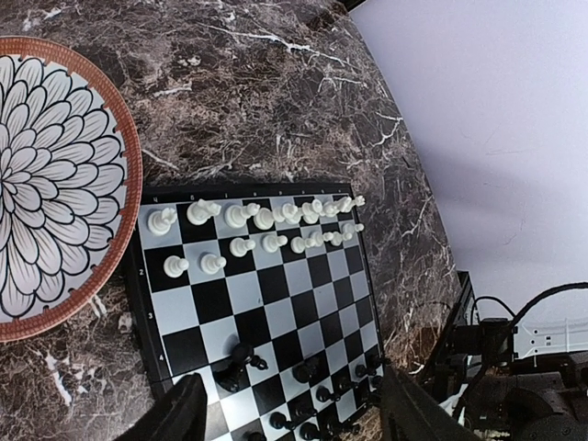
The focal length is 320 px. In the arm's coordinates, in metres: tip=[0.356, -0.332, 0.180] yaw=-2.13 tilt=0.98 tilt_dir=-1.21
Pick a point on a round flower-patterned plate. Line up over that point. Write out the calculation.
Round flower-patterned plate: at (70, 152)
Going straight down, the gripper lands at: (152, 347)
Error right in the picture ≈ -0.079 m
Error up in the picture ≈ 0.131 m
Picture right, in the arm's axes = (cos(yaw), sin(yaw)) = (cos(-2.13), sin(-2.13)) = (-0.531, -0.848)
Picture up, in the arm's axes = (-sin(yaw), cos(yaw)) = (0.848, -0.531)
Move = error right · picture right + error up · picture up = -0.079 · (-0.531, -0.848) + 0.131 · (0.848, -0.531) = (0.153, -0.003) m
Target = tip + move = (0.356, -0.332) + (0.153, -0.003) = (0.509, -0.335) m
Distance to move = √(0.153² + (-0.003)²) = 0.153 m
Lined up before the move (within 0.02 m)? 0.153 ≥ 0.02, so no
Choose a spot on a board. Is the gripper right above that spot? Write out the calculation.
Board: at (300, 307)
Going straight down, the gripper lands at: (152, 347)
Error right in the picture ≈ 0.142 m
Error up in the picture ≈ 0.033 m
Picture right, in the arm's axes = (cos(yaw), sin(yaw)) = (cos(-2.13), sin(-2.13)) = (-0.531, -0.848)
Picture up, in the arm's axes = (-sin(yaw), cos(yaw)) = (0.848, -0.531)
Move = error right · picture right + error up · picture up = 0.142 · (-0.531, -0.848) + 0.033 · (0.848, -0.531) = (-0.047, -0.138) m
Target = tip + move = (0.356, -0.332) + (-0.047, -0.138) = (0.309, -0.470) m
Distance to move = √((-0.047)² + (-0.138)²) = 0.146 m
Lined up (within 0.02 m)? 0.146 ≥ 0.02, so no
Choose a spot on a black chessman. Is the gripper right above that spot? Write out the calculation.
Black chessman: at (323, 394)
Going straight down, the gripper lands at: (152, 347)
Error right in the picture ≈ 0.168 m
Error up in the picture ≈ -0.058 m
Picture right, in the arm's axes = (cos(yaw), sin(yaw)) = (cos(-2.13), sin(-2.13)) = (-0.531, -0.848)
Picture up, in the arm's axes = (-sin(yaw), cos(yaw)) = (0.848, -0.531)
Move = error right · picture right + error up · picture up = 0.168 · (-0.531, -0.848) + (-0.058) · (0.848, -0.531) = (-0.138, -0.112) m
Target = tip + move = (0.356, -0.332) + (-0.138, -0.112) = (0.218, -0.444) m
Distance to move = √((-0.138)² + (-0.112)²) = 0.178 m
Lined up (within 0.02 m)? 0.178 ≥ 0.02, so no
